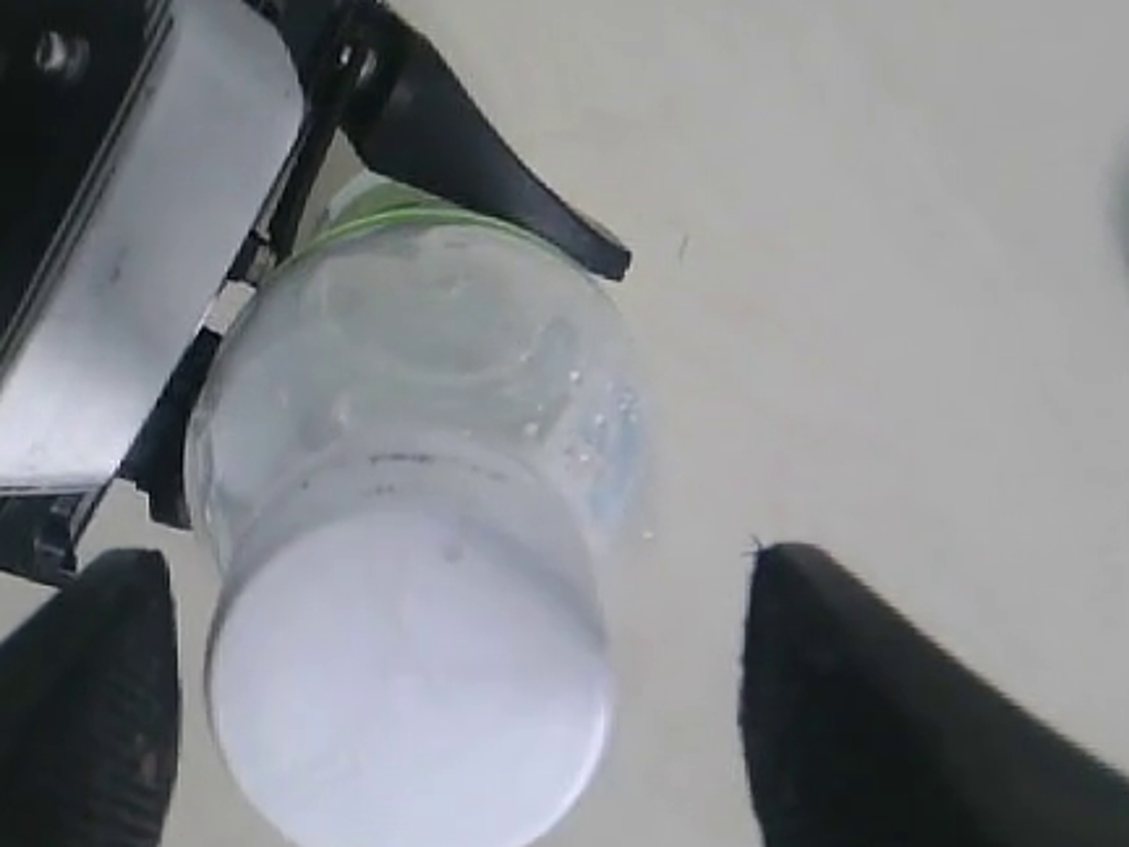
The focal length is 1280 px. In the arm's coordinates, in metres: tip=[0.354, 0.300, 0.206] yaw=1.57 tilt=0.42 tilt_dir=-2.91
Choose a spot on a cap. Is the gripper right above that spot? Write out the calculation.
Cap: at (409, 712)
Where the gripper would land: (467, 648)
Gap right in the image ≈ -0.005 m
Gap up in the image ≈ -0.005 m
Image right, in the arm's axes = (cos(yaw), sin(yaw)) = (cos(1.57), sin(1.57)) = (0.001, 1.000)
Image up, in the arm's axes = (-sin(yaw), cos(yaw)) = (-1.000, 0.001)
Move = gap right × image right + gap up × image up = -0.005 × (0.001, 1.000) + (-0.005) × (-1.000, 0.001) = (0.005, -0.005) m
Target = tip + move = (0.354, 0.300) + (0.005, -0.005) = (0.359, 0.295) m
Length of the move = √(0.005² + (-0.005)²) = 0.007 m
Lined up (within 0.02 m)? 0.007 < 0.02, so yes
